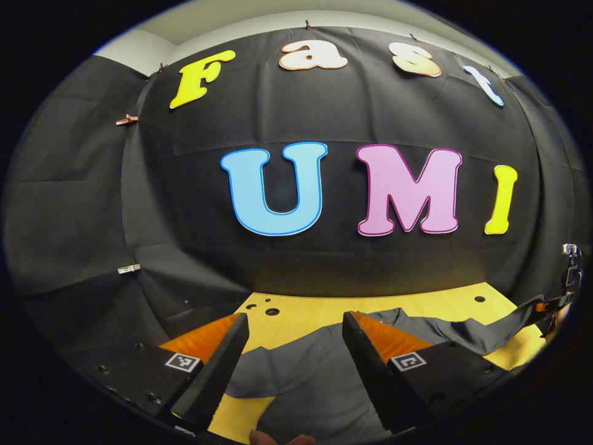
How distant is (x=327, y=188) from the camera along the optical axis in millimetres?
570

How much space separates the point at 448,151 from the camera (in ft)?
1.50

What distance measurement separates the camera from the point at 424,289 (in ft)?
2.04

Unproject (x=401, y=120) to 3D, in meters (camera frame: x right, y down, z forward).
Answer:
(0.323, -0.357, 0.469)

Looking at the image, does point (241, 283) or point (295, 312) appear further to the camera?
point (241, 283)

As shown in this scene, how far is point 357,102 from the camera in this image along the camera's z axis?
0.48 meters

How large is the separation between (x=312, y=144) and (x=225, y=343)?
22.35 inches

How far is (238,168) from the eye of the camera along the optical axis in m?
0.58

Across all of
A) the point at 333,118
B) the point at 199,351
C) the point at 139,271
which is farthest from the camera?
the point at 139,271

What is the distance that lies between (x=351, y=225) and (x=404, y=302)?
1.355ft

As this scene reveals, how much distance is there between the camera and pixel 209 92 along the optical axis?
1.719 feet

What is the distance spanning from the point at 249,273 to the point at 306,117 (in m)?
0.65

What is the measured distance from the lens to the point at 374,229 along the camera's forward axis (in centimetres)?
57.3

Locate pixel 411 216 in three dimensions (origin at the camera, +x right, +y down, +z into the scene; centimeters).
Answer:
(35.5, -2.3, 53.6)

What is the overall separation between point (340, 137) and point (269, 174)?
0.819 feet

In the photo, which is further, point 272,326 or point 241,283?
point 241,283

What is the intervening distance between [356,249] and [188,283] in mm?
682

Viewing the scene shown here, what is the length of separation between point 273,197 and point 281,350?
516mm

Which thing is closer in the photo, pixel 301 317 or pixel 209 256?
pixel 301 317

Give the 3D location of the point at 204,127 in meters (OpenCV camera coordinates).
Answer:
(-0.318, -0.378, 0.563)

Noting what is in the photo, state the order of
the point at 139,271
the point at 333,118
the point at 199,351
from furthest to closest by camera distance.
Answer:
the point at 139,271 > the point at 333,118 > the point at 199,351

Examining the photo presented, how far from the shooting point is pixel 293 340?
495mm

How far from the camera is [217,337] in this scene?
0.320ft
